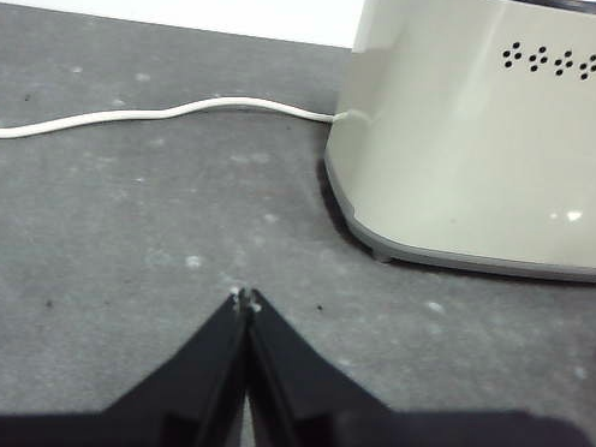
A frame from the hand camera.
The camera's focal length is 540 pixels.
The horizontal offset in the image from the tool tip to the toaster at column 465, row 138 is twelve centimetres right.
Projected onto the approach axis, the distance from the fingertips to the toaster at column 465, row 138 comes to seventeen centimetres.
